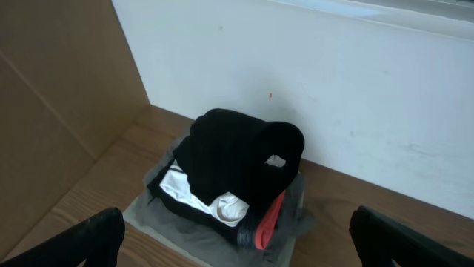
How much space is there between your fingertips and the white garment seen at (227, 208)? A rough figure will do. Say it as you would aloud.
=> Thirty-five centimetres.
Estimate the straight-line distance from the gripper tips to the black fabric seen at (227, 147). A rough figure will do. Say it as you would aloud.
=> Thirty-five centimetres.
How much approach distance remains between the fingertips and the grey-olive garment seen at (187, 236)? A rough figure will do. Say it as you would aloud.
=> Twenty-four centimetres.
